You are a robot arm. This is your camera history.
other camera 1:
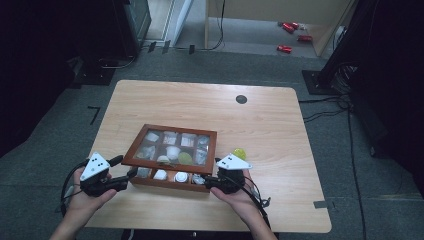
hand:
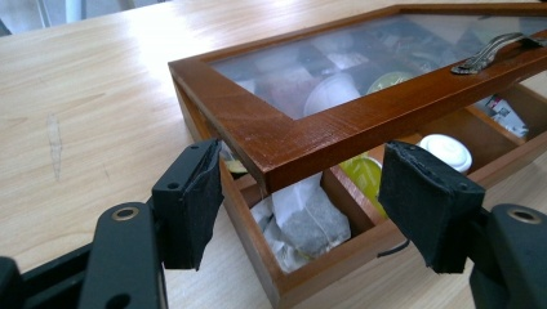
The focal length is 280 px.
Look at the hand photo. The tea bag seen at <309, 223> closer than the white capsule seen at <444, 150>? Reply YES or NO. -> YES
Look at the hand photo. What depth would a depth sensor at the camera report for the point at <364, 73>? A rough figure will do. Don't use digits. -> twenty centimetres
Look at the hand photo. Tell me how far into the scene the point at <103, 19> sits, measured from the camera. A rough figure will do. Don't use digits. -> forty centimetres
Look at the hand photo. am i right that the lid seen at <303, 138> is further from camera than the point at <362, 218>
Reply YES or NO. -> NO
